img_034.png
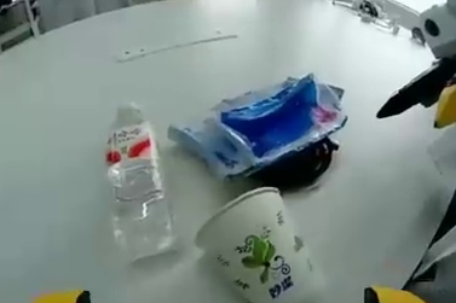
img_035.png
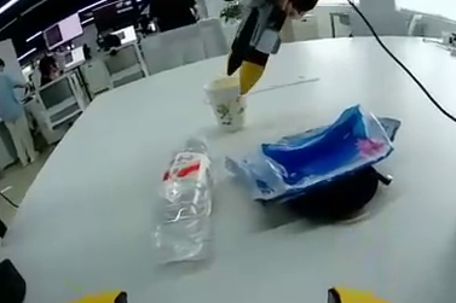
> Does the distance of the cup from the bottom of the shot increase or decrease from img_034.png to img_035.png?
Increase.
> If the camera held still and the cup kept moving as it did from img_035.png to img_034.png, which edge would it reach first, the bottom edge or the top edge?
The bottom edge.
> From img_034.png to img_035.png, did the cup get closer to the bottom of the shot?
No.
